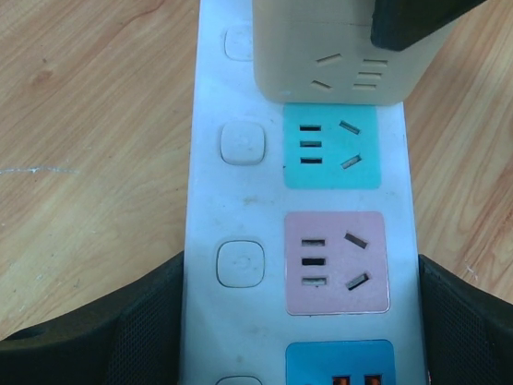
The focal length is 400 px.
> Which way, left or right, should the robot turn its wrist to bring the socket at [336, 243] to the middle of the picture?
Right.
> If the robot was trying to centre the socket, did its aim overshoot to the left?
Yes.
> Which has less clearance from the photo's top edge, the beige plug or the white power strip?
The beige plug.
